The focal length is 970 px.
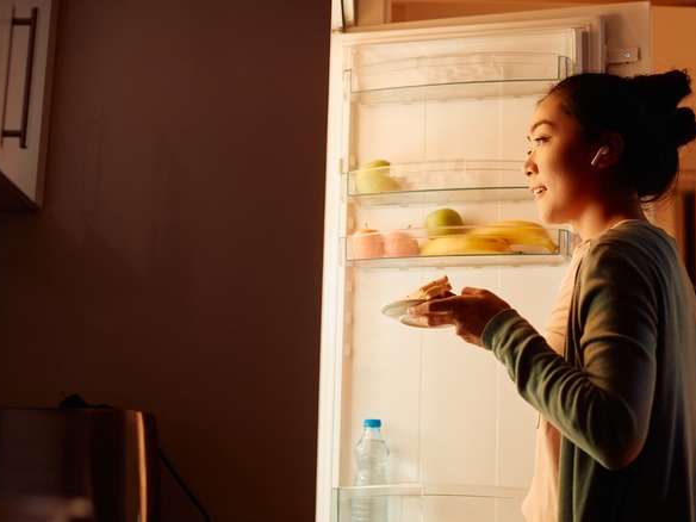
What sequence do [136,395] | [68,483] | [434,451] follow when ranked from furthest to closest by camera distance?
[434,451]
[136,395]
[68,483]

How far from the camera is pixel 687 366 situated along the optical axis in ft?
3.88

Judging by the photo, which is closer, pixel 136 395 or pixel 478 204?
pixel 136 395

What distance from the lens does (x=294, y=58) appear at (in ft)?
4.51

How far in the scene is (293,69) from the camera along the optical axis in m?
1.37

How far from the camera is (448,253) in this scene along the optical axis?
175cm

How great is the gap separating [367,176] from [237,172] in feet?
1.65

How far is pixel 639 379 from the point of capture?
1076mm

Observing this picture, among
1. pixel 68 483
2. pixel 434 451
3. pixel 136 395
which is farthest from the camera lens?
pixel 434 451

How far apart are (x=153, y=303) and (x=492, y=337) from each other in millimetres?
467

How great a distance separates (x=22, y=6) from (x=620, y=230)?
0.80m

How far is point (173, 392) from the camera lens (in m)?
1.31

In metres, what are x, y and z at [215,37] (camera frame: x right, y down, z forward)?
(-0.19, -0.32, 1.39)

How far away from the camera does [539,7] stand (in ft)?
9.01

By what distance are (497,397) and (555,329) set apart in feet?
1.69

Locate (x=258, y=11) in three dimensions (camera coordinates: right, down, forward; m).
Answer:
(-0.13, -0.36, 1.39)

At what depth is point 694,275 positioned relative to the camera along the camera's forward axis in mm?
3619

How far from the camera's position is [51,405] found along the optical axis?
131cm

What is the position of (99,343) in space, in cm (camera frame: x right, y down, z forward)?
(-34, 11, 132)

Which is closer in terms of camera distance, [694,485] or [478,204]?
[694,485]

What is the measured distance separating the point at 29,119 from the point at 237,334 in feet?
1.31

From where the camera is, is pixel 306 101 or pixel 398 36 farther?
pixel 398 36

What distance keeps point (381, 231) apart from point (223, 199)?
1.78ft
